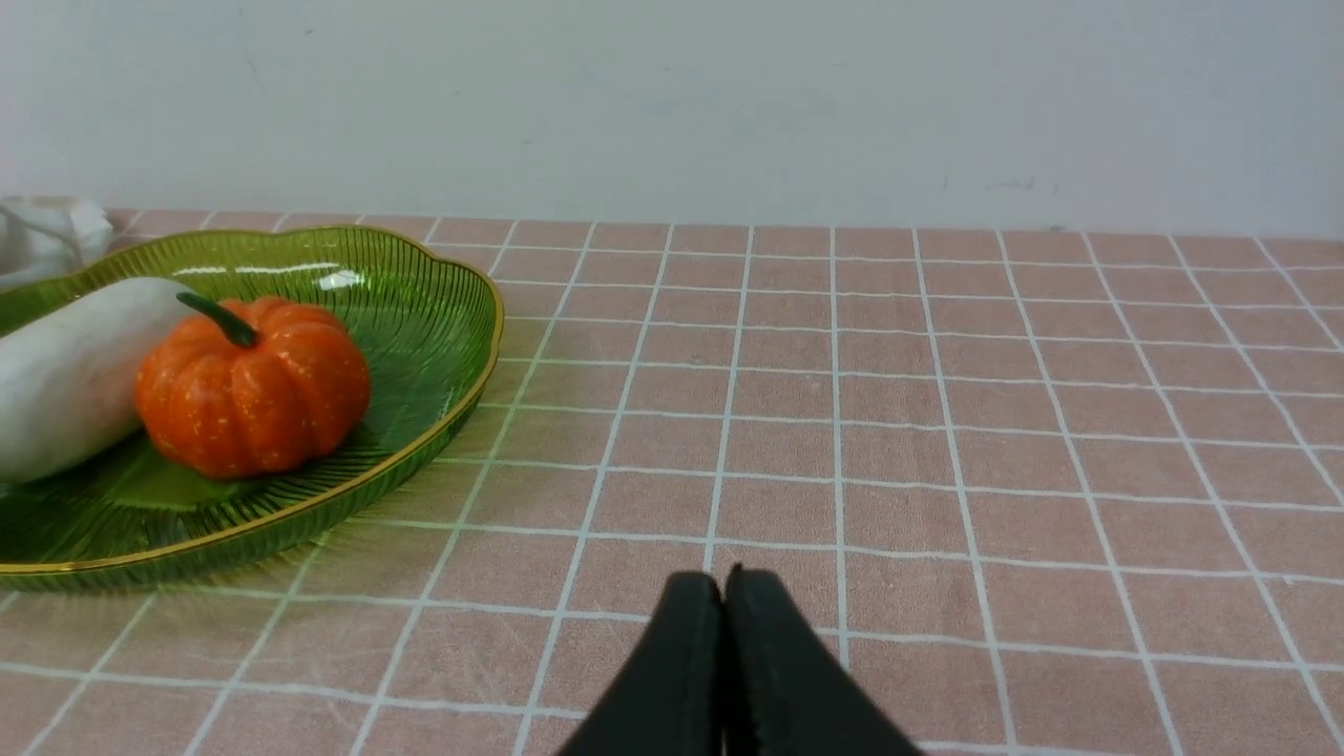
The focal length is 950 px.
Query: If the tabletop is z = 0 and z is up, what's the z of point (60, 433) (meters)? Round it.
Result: 0.04 meters.
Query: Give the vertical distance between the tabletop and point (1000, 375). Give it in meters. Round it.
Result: 0.00 meters.
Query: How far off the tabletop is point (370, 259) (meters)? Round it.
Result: 0.04 meters.
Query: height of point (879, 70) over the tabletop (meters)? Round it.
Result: 0.10 meters.
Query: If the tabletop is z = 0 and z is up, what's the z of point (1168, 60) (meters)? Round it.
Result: 0.10 meters.
